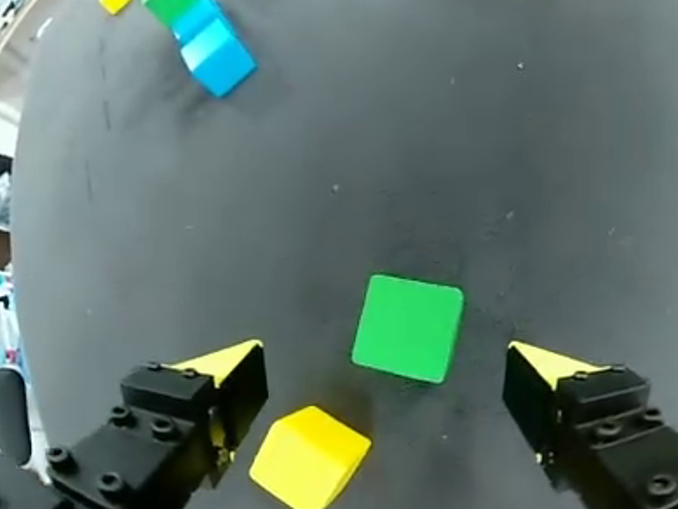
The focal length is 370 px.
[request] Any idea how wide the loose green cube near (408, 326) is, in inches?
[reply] That'd be about 1.2 inches.
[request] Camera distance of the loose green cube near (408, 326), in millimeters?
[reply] Depth: 107 millimeters.
